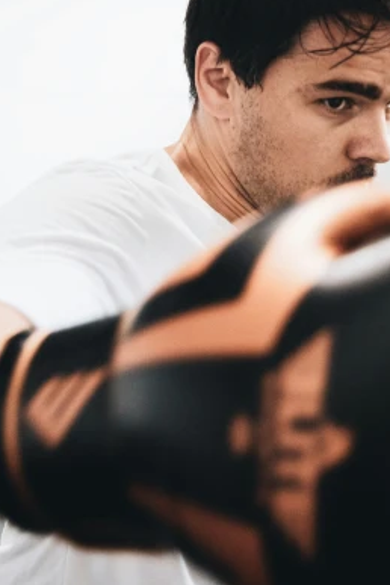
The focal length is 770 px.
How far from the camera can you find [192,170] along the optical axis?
92 cm

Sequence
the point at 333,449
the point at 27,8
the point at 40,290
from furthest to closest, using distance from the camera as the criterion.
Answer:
the point at 27,8 > the point at 40,290 > the point at 333,449

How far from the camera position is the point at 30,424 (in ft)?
1.06

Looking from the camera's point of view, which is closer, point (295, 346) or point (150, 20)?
point (295, 346)

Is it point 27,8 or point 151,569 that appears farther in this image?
point 27,8

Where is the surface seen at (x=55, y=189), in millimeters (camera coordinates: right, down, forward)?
(-125, -92, 683)

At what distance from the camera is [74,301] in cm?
54

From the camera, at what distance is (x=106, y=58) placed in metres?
5.82

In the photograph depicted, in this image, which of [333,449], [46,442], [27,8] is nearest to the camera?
[333,449]

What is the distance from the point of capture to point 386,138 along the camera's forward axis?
963 millimetres

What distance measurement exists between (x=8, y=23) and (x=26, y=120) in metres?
0.75

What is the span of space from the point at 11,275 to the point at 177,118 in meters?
5.62

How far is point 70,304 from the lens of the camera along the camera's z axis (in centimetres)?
53

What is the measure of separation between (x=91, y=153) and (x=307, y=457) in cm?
555

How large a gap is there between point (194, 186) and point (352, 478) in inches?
25.4

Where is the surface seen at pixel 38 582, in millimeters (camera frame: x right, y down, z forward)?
(-150, 274, 779)

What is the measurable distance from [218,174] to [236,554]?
666mm

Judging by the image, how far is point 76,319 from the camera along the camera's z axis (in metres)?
0.54

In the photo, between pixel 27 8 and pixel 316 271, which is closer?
pixel 316 271

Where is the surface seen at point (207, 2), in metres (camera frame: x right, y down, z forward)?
(0.02, -0.40, 1.02)

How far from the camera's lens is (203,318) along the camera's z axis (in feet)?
0.98

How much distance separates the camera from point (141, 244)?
28.8 inches

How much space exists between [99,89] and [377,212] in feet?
18.9
